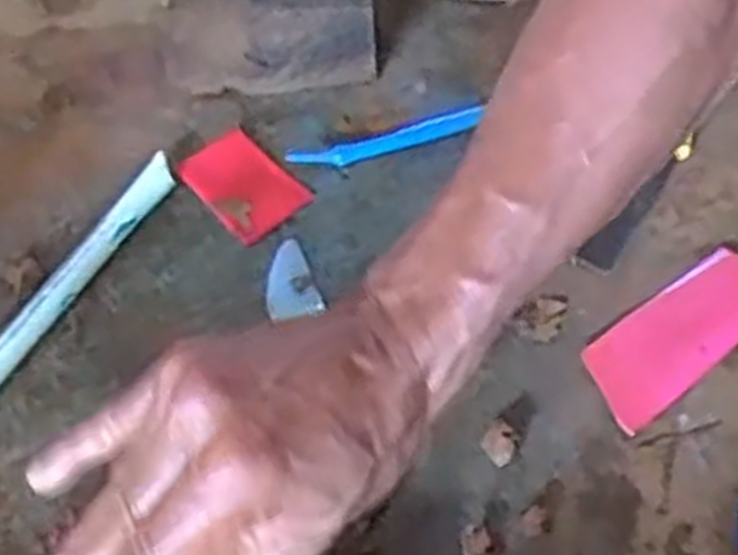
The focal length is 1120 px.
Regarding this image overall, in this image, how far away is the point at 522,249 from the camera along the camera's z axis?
1.361ft

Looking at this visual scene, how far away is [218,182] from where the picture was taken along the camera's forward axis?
2.079 feet

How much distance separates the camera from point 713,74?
418 millimetres

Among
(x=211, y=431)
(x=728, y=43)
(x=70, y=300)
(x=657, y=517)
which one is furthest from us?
(x=70, y=300)

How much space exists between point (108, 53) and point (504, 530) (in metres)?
0.40

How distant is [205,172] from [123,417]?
0.23 m

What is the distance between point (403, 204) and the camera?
0.61 metres

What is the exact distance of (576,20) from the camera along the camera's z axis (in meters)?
0.42

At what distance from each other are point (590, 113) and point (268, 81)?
29.5cm

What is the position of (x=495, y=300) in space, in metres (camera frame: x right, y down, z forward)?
(0.047, 0.008, 0.415)

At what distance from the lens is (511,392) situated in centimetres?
54.4

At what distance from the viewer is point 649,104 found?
413 millimetres

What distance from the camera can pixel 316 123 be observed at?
2.157 feet

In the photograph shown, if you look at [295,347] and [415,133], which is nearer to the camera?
[295,347]

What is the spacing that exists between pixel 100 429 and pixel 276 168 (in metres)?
0.24

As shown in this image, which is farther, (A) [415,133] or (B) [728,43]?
(A) [415,133]

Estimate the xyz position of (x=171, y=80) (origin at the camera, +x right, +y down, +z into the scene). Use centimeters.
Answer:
(-12.0, -12.0, 68.0)

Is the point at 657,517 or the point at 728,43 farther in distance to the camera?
the point at 657,517

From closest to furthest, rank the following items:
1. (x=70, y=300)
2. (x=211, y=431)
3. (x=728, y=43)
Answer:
(x=211, y=431) → (x=728, y=43) → (x=70, y=300)

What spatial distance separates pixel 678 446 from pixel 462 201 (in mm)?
175

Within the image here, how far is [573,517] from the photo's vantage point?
1.655 ft

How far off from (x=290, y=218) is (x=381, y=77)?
0.11 metres

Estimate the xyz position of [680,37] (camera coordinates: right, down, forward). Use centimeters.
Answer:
(11.6, -8.9, 40.3)
